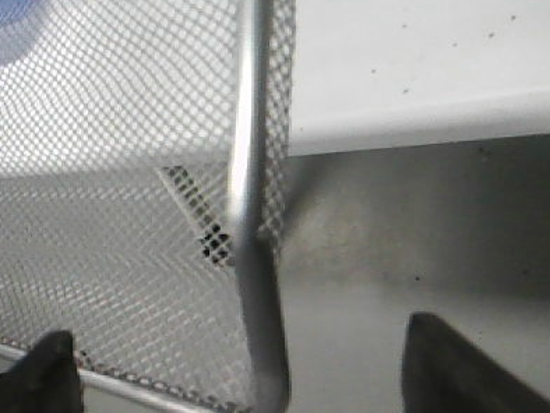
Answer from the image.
what is distance between the point at (270, 112) and the point at (31, 392)
Report lengths in meters. A rough figure will do. about 0.05 m
Depth estimate for the point at (476, 232), please. Report lengths in meters. A rough figure will do. about 1.01 m
Give the depth of the point at (321, 396) relative to the camera. Report lengths in meters. A rough figure will do. about 1.14 m
Would you say the point at (31, 392) or the point at (270, 112) is farther from the camera? the point at (270, 112)
